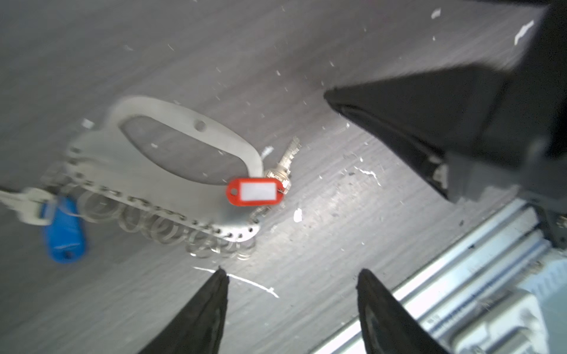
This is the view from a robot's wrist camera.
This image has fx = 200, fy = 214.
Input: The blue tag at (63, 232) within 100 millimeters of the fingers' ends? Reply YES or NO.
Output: NO
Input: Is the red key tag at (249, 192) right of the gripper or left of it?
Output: Left
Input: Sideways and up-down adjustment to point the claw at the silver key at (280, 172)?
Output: Left by 7 millimeters, up by 6 millimeters
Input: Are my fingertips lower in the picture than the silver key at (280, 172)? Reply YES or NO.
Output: YES
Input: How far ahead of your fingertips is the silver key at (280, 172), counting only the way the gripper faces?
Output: Approx. 96 millimeters
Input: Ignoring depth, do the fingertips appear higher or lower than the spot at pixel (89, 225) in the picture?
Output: Lower
